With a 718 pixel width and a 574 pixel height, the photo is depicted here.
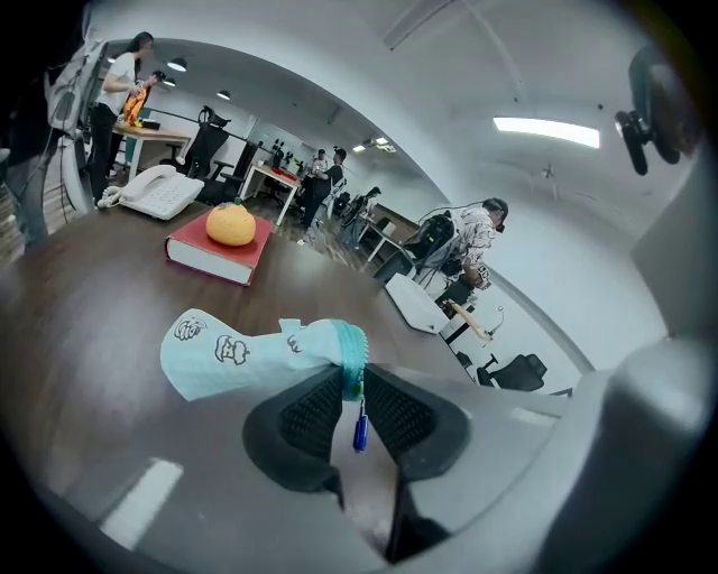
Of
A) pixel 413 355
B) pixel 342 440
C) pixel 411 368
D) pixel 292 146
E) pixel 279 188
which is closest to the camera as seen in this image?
pixel 342 440

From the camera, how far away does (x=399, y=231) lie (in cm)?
395.6

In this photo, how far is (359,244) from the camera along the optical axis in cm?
445.4

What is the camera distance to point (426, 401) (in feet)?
0.197

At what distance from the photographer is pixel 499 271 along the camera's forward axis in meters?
2.212

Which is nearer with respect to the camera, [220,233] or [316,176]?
[220,233]

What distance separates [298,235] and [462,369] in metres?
2.905

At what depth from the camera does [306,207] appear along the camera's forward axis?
120.06 inches

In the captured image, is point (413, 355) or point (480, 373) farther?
point (480, 373)

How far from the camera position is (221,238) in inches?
10.43

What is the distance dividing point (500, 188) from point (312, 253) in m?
3.659

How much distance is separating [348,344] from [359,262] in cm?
348.3

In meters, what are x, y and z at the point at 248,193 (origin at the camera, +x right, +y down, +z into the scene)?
(-1.904, -1.624, 2.520)

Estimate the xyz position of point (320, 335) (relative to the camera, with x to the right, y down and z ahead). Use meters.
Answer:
(-0.024, 0.036, 0.114)

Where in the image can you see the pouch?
(223,352)

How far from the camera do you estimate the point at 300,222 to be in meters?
3.387

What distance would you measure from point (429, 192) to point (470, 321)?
3182mm

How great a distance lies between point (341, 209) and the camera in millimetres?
5125
